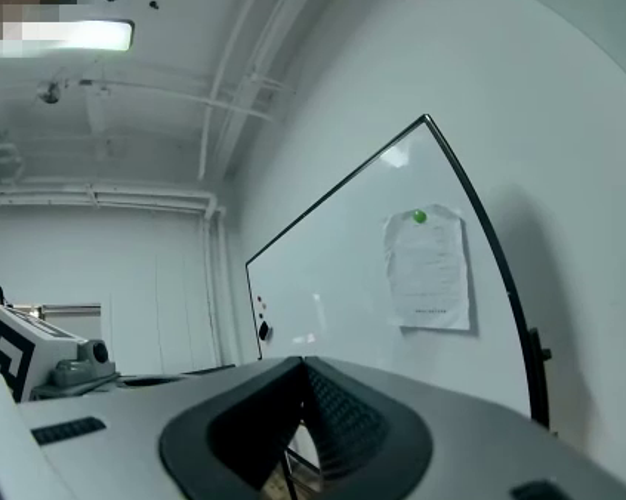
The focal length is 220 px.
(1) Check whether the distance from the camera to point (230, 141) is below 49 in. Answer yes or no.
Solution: No
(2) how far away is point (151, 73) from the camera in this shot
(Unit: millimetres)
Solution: 1430
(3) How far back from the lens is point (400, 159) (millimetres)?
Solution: 564
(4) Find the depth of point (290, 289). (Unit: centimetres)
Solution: 92.8
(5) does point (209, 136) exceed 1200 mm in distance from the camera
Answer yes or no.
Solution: Yes
